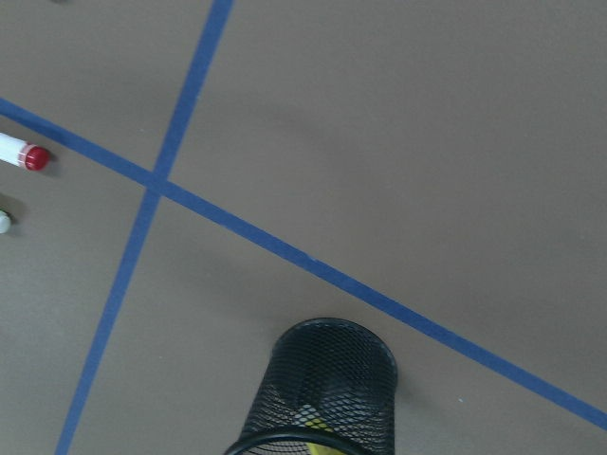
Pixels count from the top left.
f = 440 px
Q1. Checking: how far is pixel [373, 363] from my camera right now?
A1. 9.9in

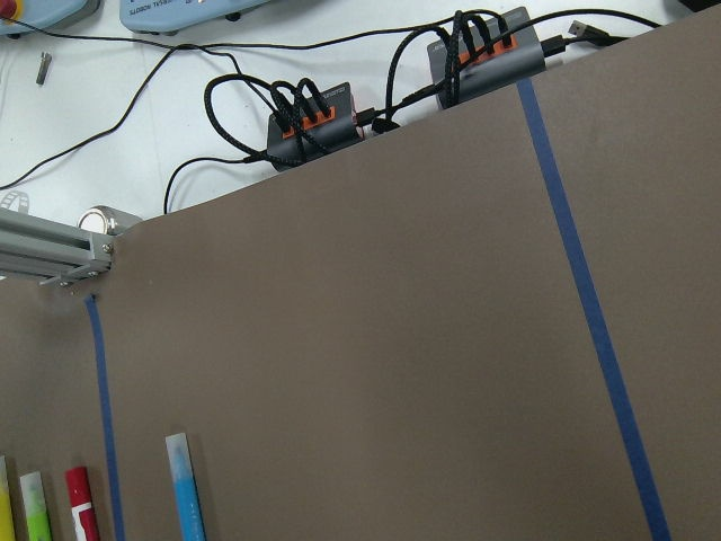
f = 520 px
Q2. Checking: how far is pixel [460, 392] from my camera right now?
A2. 13.9in

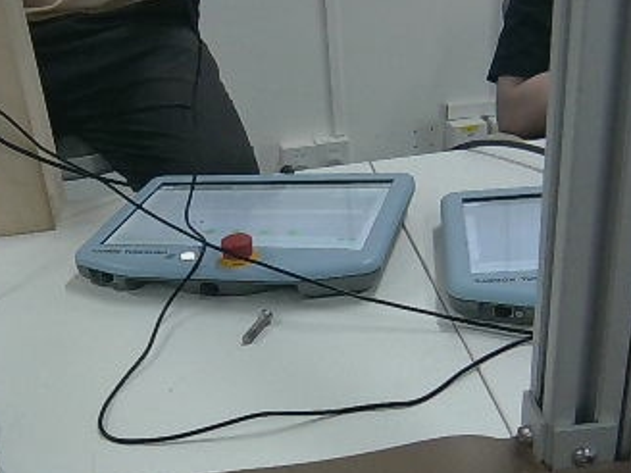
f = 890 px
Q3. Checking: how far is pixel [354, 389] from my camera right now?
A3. 25.9in

